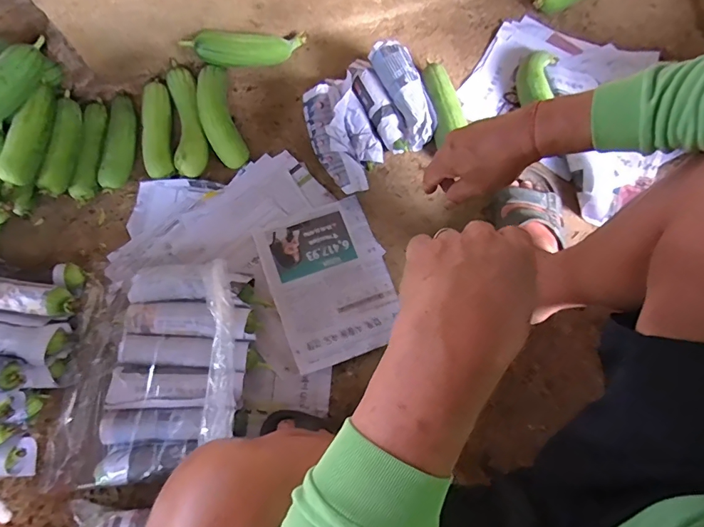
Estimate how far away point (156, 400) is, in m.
0.648
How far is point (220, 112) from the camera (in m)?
0.788
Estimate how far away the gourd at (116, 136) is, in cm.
81.1
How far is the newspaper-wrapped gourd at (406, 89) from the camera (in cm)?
78.9
